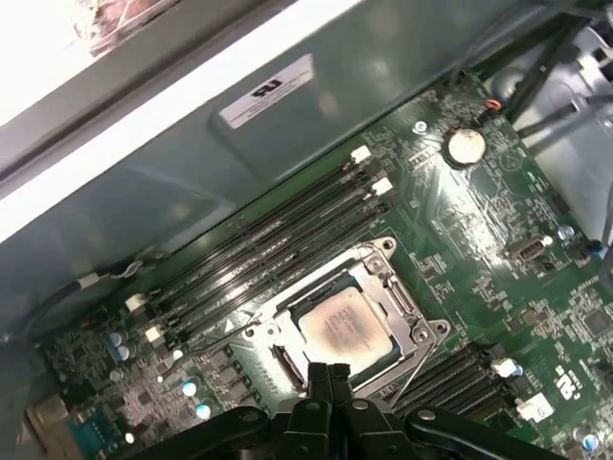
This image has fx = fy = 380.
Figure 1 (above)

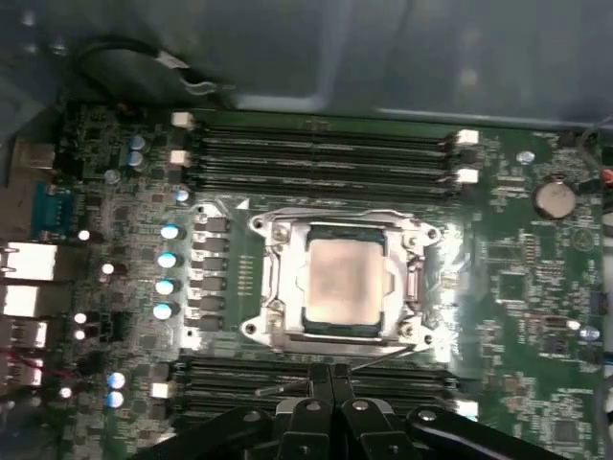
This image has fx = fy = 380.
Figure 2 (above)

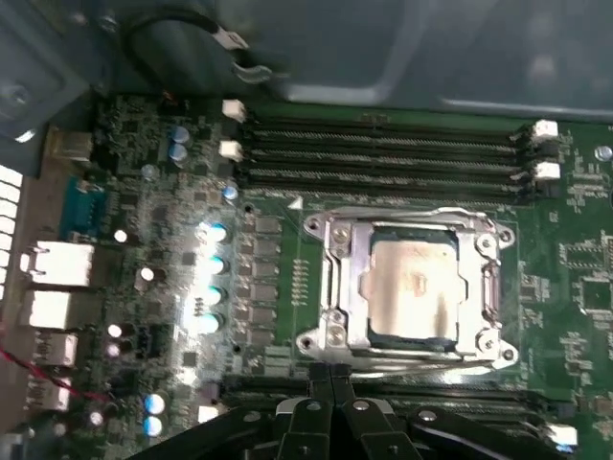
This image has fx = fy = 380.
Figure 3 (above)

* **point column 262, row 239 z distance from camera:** 0.177 meters
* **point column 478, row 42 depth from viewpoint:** 0.144 meters
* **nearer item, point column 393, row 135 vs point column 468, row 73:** point column 468, row 73
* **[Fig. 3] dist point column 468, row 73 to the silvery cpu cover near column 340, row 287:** 0.110 meters
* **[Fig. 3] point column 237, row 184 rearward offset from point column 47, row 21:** 0.063 meters
